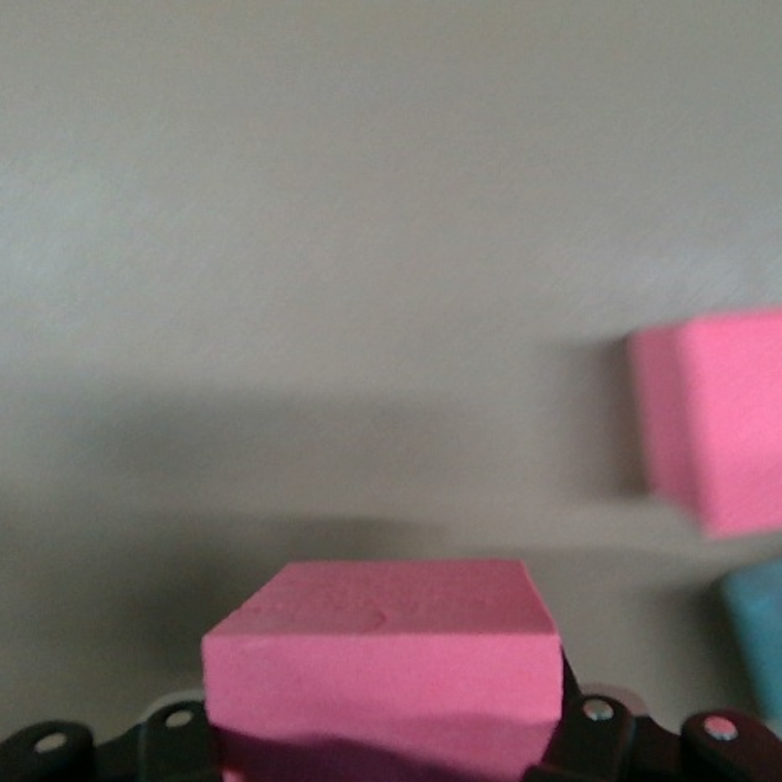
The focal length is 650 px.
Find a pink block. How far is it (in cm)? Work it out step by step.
Position in the image: (397, 681)
Edge pixels: (206, 683), (562, 683)
Size in the image = 562 - 206 = 356 px
Physical size ≈ 6.0 cm
Distance from the camera = focal length × physical size / size in the image = 650 × 6.0 / 356 = 11.0 cm
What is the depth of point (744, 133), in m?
0.224
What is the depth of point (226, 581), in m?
0.244
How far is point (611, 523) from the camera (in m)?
0.236
